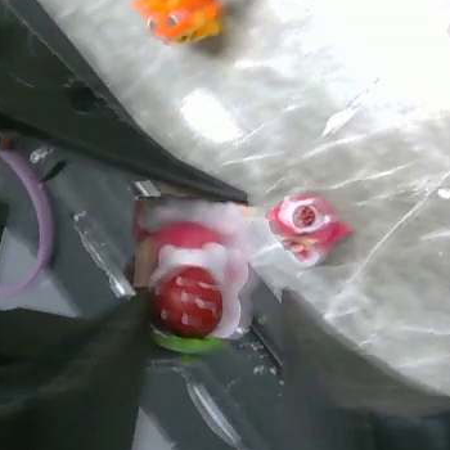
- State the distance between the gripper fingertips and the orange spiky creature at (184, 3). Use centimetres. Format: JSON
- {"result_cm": 25.7}
